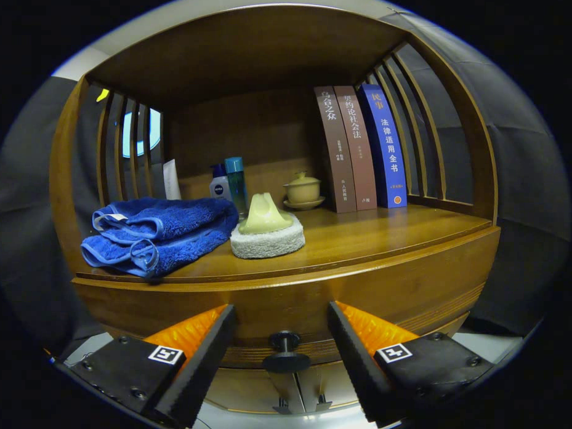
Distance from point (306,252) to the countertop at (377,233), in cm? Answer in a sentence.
Measured point to point, the countertop at (377,233) and point (306,252) are 8.2 cm apart.

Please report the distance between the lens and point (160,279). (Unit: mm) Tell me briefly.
Point (160,279) has a depth from the camera of 140 mm.

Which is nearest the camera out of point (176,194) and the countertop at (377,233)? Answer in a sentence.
Weighing point (176,194) against the countertop at (377,233) for camera distance, the nearer is the countertop at (377,233).

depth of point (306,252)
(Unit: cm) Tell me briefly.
The depth of point (306,252) is 17.2 cm.

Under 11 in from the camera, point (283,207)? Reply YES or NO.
NO.

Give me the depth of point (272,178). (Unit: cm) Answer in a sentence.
From the viewpoint of this photo, point (272,178) is 47.3 cm away.

